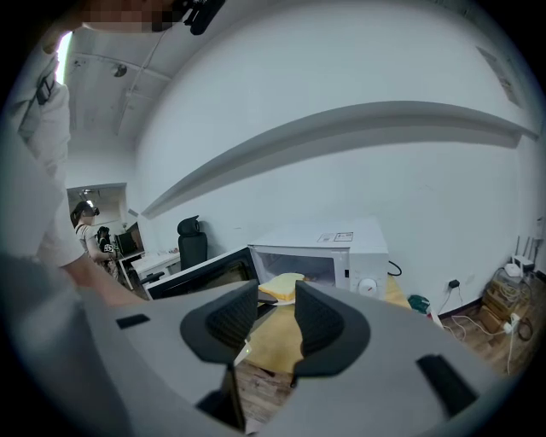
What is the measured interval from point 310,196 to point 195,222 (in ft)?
3.10

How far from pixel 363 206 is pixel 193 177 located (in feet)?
4.24

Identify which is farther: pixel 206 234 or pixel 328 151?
pixel 206 234

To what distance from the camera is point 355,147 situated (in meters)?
0.56

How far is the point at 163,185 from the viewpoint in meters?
1.15

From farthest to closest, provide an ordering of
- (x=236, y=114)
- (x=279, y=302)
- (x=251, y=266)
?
1. (x=236, y=114)
2. (x=251, y=266)
3. (x=279, y=302)

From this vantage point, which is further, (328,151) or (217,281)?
(328,151)

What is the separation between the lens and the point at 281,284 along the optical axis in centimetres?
32.4

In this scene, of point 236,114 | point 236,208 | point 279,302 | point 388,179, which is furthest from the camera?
point 236,208

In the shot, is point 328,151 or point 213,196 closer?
point 328,151

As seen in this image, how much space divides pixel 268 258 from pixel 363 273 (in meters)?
0.38

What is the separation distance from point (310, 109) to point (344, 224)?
1.762 ft

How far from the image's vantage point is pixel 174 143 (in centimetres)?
96.3

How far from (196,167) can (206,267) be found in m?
0.81

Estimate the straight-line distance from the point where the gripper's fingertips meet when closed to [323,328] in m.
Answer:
0.06

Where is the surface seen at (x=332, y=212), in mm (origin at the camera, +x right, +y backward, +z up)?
(316, -672, 30)

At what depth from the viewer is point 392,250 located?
55.5cm

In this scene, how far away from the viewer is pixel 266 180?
0.80 meters

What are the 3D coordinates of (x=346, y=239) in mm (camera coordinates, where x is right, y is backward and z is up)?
(184, -302, -56)

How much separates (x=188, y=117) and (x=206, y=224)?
1004mm

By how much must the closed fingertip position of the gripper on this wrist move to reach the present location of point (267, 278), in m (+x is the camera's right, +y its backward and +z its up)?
(-0.024, -0.403, -0.203)

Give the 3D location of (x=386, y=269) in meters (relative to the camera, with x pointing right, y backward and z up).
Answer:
(0.219, -0.197, -0.102)

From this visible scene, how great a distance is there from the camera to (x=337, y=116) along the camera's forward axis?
50.3 centimetres

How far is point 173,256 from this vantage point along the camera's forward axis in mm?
1297

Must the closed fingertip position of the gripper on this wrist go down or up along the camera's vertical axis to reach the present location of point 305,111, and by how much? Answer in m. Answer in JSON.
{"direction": "up", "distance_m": 0.551}

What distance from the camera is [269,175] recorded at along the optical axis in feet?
2.59

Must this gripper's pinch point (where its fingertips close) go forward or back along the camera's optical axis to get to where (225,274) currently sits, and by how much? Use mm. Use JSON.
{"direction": "forward", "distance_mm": 303}
